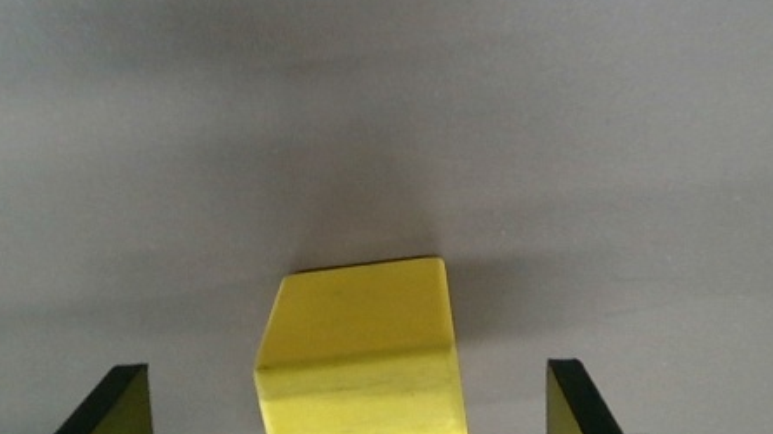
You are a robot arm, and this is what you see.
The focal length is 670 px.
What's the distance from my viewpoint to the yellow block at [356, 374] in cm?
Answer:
It's 16.3 centimetres away.
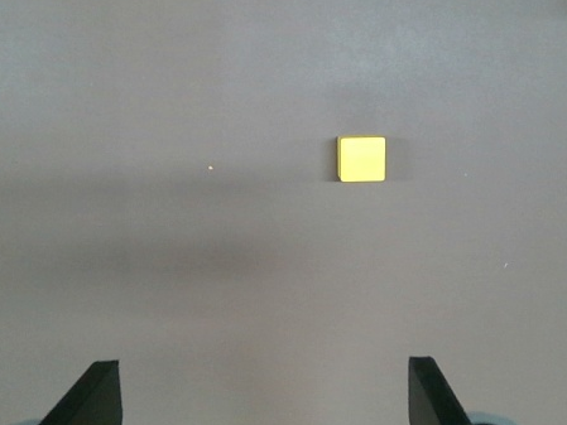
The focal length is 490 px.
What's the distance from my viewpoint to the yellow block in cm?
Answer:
It's 55.0 centimetres away.
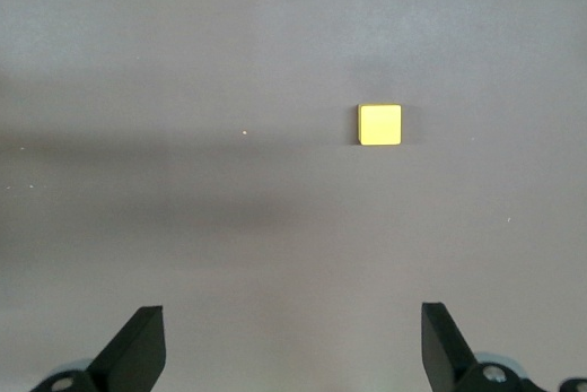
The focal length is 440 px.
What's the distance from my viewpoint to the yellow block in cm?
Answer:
It's 54.9 centimetres away.
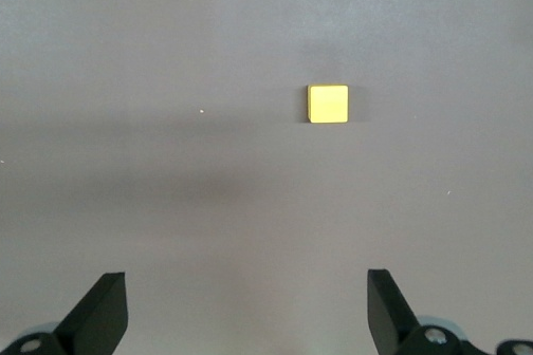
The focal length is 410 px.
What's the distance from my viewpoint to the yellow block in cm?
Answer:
It's 55.0 centimetres away.
